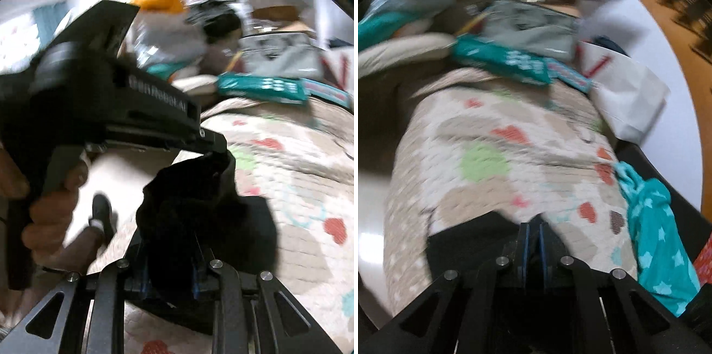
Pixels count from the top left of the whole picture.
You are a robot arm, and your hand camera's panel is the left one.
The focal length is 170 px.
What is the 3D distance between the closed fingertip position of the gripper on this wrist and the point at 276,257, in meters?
0.174

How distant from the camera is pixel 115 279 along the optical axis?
0.206 feet

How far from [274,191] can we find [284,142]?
0.581 ft

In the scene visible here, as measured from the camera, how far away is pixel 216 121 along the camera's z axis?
1.609 ft

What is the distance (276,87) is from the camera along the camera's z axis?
43.0cm

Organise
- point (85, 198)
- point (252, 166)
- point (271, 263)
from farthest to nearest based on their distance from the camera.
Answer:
point (85, 198) → point (252, 166) → point (271, 263)

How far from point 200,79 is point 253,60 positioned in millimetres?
368

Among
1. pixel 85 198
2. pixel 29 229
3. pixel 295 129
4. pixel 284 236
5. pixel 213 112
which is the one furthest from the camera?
pixel 85 198

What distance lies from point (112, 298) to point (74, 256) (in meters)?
0.418

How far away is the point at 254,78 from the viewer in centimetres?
49.6

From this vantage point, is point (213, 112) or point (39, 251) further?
point (213, 112)

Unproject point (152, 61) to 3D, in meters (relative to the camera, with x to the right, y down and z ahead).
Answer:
(-0.092, -0.478, 0.564)

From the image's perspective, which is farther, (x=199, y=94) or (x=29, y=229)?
(x=199, y=94)

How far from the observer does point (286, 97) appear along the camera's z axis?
0.417 m

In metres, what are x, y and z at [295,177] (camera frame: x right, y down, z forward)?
(0.249, -0.004, 0.286)

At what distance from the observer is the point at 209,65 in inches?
27.77

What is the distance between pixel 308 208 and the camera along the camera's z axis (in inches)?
9.15

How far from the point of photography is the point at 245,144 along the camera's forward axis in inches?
14.51

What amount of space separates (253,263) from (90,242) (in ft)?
1.506

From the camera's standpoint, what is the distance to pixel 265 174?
0.303 meters

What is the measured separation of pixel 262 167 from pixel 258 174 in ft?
0.084

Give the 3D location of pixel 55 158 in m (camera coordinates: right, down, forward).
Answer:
(-0.060, -0.010, 0.067)

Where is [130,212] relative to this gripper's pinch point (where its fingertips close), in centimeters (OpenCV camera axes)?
(-21.0, 12.1, 61.7)

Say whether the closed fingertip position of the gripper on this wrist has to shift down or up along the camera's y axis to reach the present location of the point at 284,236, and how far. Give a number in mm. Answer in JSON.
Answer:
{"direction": "down", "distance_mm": 45}

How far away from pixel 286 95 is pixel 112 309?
0.622 metres

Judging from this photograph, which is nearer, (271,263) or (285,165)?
(271,263)

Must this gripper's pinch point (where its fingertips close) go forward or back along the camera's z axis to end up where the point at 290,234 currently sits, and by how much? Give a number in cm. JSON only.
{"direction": "forward", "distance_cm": 8.3}
